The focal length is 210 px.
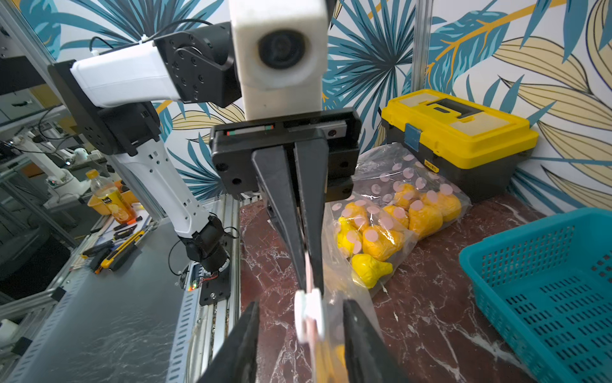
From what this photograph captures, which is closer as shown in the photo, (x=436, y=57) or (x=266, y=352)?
(x=266, y=352)

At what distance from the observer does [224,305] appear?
1.601ft

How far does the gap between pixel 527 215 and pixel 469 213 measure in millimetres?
107

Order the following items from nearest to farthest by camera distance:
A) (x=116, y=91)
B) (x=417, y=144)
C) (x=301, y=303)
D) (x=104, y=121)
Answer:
1. (x=301, y=303)
2. (x=116, y=91)
3. (x=104, y=121)
4. (x=417, y=144)

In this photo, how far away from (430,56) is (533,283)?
0.633m

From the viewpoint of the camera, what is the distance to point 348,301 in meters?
0.092

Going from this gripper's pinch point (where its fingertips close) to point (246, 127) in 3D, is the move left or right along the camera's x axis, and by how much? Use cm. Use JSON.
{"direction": "left", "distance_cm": 3.6}

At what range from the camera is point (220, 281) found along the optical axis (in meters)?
0.531

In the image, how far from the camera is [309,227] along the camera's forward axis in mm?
113

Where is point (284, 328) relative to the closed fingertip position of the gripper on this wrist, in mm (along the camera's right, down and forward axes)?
(-32, 207, 330)

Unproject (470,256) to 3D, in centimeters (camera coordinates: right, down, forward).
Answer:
(27.3, 10.1, 34.4)

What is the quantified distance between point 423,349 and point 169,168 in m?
0.533

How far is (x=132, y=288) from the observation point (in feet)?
1.909

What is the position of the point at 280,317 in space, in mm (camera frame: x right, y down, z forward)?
(-41, 247, 442)

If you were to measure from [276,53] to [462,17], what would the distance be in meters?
0.734

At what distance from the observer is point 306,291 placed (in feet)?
0.338

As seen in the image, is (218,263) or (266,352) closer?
(266,352)

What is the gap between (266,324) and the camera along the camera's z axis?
17.26 inches

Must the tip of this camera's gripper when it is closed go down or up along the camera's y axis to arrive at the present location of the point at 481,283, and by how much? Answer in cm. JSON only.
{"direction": "down", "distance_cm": 7.7}

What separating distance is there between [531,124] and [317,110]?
60.6 centimetres

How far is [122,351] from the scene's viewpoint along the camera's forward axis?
1.507 ft

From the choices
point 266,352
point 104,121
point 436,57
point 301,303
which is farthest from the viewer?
point 436,57

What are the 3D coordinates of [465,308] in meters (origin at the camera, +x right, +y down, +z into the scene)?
(0.294, 0.199, 0.382)

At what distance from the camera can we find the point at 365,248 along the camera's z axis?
1.467 feet

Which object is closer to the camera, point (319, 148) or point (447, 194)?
point (319, 148)

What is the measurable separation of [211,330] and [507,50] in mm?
869

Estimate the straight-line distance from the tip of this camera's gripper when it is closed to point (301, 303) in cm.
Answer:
0.5
